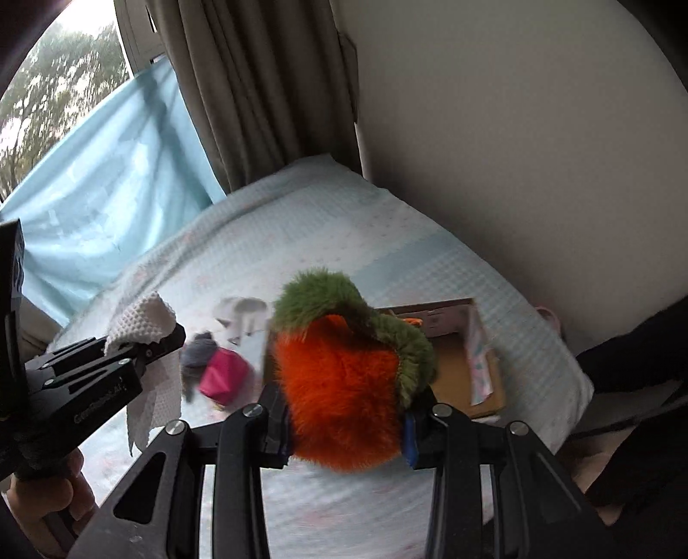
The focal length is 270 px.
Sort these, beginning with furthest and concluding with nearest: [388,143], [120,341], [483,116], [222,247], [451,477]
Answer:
[388,143] > [222,247] > [483,116] > [120,341] > [451,477]

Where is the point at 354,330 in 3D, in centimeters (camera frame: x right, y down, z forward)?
(0.3, 1.3, 9.0)

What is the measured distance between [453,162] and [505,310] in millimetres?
408

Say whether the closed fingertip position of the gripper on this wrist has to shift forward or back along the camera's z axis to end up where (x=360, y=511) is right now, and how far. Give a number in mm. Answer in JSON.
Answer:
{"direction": "forward", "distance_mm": 157}

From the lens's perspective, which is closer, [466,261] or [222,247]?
[466,261]

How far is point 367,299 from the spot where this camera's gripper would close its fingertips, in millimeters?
380

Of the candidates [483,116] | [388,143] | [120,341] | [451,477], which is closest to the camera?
[451,477]

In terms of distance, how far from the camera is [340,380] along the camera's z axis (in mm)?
79

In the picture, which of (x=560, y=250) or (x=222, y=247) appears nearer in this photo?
(x=560, y=250)

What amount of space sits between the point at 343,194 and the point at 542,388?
684 millimetres

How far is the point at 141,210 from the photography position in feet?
2.68

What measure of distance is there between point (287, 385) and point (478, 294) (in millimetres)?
482

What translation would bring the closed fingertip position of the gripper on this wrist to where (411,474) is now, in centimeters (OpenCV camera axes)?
(9.7, 22.9, 18.1)

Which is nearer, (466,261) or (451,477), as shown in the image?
(451,477)

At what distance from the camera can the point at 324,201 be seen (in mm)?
712

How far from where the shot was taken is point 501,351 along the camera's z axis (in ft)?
1.30

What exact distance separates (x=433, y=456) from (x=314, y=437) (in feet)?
0.12

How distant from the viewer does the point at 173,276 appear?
650 mm

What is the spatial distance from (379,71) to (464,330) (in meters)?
0.76

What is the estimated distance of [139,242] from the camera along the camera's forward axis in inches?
34.97

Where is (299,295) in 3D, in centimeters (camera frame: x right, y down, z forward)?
(-1.5, 0.1, 8.8)

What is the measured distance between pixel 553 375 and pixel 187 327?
0.78 meters

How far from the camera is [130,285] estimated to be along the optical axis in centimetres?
62.9

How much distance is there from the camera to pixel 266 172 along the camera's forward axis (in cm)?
86.5

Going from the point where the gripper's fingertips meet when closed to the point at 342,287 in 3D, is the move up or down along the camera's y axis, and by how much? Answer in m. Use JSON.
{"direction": "up", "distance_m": 0.038}

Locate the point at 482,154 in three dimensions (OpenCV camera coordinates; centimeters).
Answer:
(32.5, -32.8, 49.3)

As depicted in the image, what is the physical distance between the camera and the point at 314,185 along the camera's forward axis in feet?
2.50
